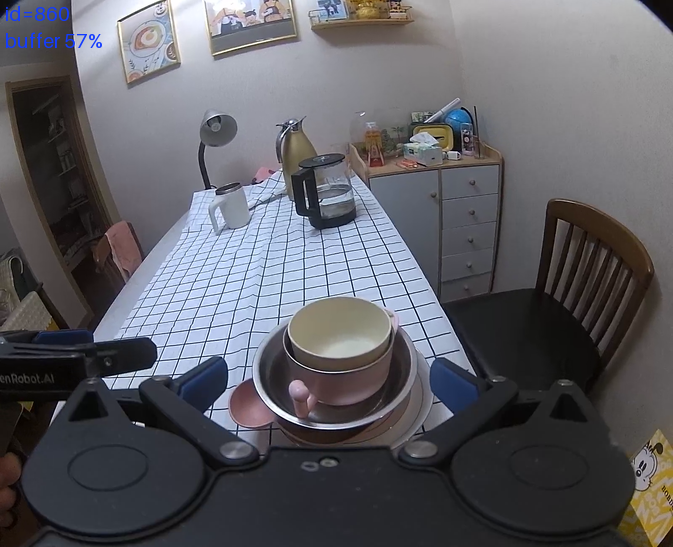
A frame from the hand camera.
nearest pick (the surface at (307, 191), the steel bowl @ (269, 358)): the steel bowl @ (269, 358)
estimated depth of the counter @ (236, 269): 74.2 cm
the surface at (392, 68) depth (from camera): 116.5 cm
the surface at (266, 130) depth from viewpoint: 128.9 cm
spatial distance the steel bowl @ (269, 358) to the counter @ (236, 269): 42.2 cm
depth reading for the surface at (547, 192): 87.8 cm
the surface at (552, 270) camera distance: 90.0 cm
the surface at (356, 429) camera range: 29.0 cm
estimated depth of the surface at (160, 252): 93.8 cm
